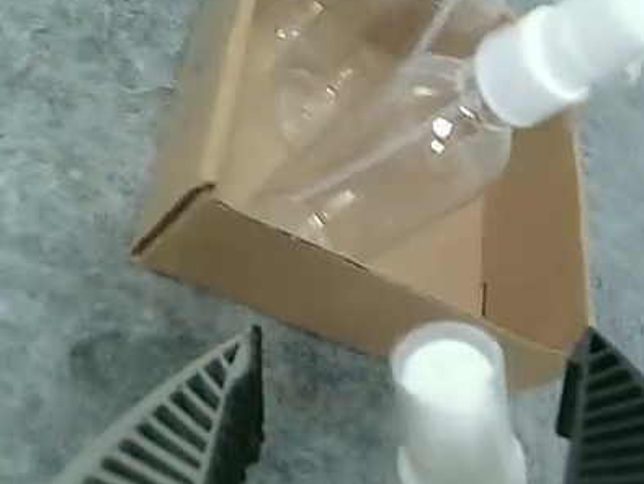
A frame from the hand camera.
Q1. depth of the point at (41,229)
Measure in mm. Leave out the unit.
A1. 239

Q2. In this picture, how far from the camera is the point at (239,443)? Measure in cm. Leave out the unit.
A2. 11.1

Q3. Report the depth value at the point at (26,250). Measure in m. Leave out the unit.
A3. 0.234

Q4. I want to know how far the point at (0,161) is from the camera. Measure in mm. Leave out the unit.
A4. 243

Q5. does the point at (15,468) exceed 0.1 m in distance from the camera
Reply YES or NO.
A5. YES

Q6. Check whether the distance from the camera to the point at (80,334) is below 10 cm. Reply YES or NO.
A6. NO

